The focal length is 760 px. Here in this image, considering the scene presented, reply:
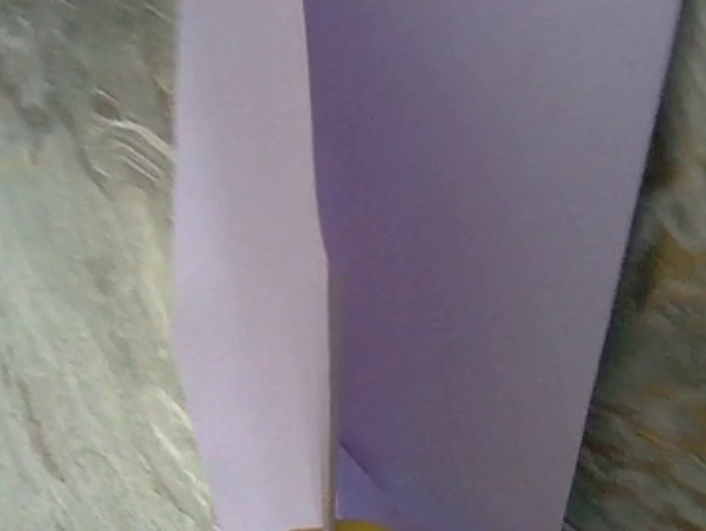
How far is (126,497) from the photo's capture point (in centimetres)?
18.3

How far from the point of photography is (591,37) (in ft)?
0.291

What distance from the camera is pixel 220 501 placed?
6.01 inches

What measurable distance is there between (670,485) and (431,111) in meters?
0.057

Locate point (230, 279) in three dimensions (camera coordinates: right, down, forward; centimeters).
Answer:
(-2.3, 0.3, 14.2)

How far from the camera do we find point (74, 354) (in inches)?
7.65

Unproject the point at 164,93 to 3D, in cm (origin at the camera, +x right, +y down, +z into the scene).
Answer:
(-3.8, -3.5, 15.1)

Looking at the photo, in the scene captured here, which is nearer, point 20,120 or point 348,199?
point 348,199

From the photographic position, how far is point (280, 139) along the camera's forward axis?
128 mm

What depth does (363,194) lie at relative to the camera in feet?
0.381

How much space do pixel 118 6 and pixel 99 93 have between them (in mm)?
21

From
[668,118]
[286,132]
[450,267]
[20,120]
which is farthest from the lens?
[20,120]

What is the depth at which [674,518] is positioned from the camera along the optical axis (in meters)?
0.089

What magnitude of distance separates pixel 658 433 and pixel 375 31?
0.220ft

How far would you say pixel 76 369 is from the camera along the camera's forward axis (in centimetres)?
19.4

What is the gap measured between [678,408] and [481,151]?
0.040 metres

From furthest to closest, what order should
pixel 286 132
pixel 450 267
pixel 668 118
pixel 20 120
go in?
pixel 20 120 > pixel 286 132 > pixel 450 267 > pixel 668 118

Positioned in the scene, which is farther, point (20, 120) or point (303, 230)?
point (20, 120)

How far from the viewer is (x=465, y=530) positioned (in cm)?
10.8

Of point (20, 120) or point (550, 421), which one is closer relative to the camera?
point (550, 421)

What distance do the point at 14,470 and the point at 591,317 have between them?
0.205m

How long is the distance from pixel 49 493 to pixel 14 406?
30 mm

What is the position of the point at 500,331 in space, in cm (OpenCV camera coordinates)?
(2.0, 0.9, 10.1)
